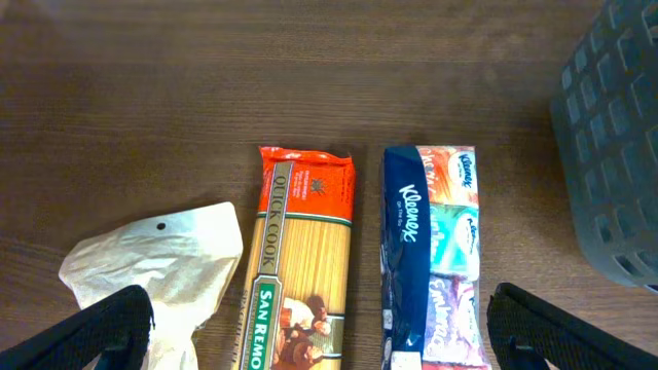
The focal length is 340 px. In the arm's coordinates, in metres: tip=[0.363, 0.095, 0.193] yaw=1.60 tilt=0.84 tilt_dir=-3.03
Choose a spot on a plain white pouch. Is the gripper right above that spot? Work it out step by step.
Plain white pouch: at (172, 253)
Spot straight below the gripper: (346, 314)
Gap right in the image ~ -0.151 m
Gap up in the image ~ 0.047 m
Image right, in the arm's axes = (cos(yaw), sin(yaw)) = (cos(1.60), sin(1.60)) = (-0.029, 1.000)
Image up, in the arm's axes = (-sin(yaw), cos(yaw)) = (-1.000, -0.029)
Move = gap right * image right + gap up * image up = -0.151 * (-0.029, 1.000) + 0.047 * (-1.000, -0.029) = (-0.043, -0.152) m
Target = tip + move = (0.363, 0.095) + (-0.043, -0.152) = (0.320, -0.057) m
Distance to move = sqrt((-0.043)**2 + (-0.152)**2) = 0.158 m
Lined up (within 0.02 m)? 0.158 >= 0.02, so no
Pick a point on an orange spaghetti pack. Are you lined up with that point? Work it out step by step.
Orange spaghetti pack: at (289, 338)
Spot straight below the gripper: (346, 314)
Gap right in the image ~ -0.043 m
Gap up in the image ~ -0.018 m
Image right, in the arm's axes = (cos(yaw), sin(yaw)) = (cos(1.60), sin(1.60)) = (-0.029, 1.000)
Image up, in the arm's axes = (-sin(yaw), cos(yaw)) = (-1.000, -0.029)
Move = gap right * image right + gap up * image up = -0.043 * (-0.029, 1.000) + (-0.018) * (-1.000, -0.029) = (0.019, -0.042) m
Target = tip + move = (0.363, 0.095) + (0.019, -0.042) = (0.382, 0.053) m
Distance to move = sqrt(0.019**2 + (-0.042)**2) = 0.046 m
Lined up (within 0.02 m)? 0.046 >= 0.02, so no
